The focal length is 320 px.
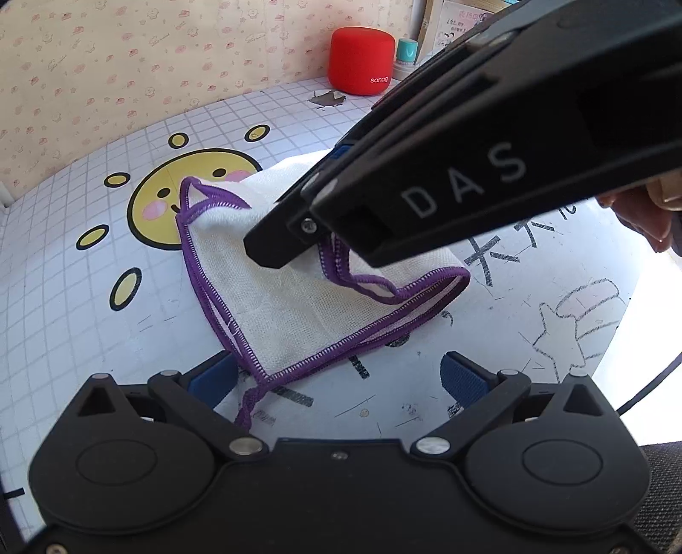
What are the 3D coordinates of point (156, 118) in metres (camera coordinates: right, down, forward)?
(-0.208, -0.183, 0.286)

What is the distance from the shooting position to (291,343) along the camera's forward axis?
0.516ft

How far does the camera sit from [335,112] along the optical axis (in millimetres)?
308

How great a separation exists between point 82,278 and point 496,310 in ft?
0.953

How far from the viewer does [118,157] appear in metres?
0.250

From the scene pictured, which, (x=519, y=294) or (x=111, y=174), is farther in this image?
(x=111, y=174)

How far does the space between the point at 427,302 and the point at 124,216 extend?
232 mm

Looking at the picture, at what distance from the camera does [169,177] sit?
235 millimetres

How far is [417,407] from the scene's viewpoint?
0.154 meters

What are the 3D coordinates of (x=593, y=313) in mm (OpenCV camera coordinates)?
(208, 28, 195)

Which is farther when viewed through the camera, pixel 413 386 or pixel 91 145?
pixel 91 145

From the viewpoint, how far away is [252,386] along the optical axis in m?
0.152

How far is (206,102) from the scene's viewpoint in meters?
0.310

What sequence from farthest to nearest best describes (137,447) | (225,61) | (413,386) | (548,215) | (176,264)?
(225,61) > (548,215) > (176,264) > (413,386) > (137,447)

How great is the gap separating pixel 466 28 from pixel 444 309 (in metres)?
0.489

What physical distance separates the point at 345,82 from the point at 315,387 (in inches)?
13.00

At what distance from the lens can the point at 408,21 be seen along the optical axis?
0.346 m
